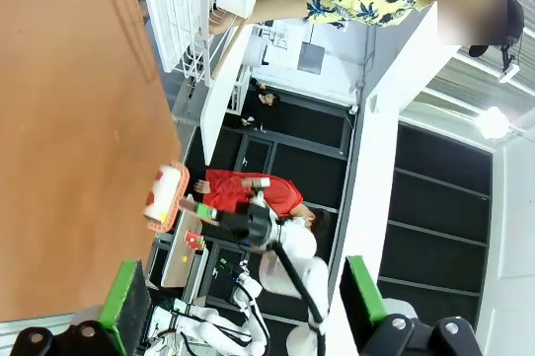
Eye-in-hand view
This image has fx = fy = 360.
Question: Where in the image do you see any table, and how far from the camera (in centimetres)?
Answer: (23, 122), 38.3 cm

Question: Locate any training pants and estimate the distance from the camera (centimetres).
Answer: This photo doesn't show any training pants.

